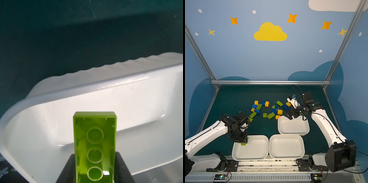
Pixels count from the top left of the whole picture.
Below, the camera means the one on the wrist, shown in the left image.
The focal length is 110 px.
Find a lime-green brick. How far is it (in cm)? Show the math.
Location: (94, 135)
Edges: (74, 147), (115, 147)
Size in pixels = 115 - 74 = 41 px
Actual size ≈ 3.1 cm
Distance = focal length * actual size / size in pixels = 110 * 3.1 / 41 = 8.3 cm
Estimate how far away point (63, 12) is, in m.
0.105
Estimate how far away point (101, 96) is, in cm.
16.2
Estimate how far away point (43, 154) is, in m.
0.160
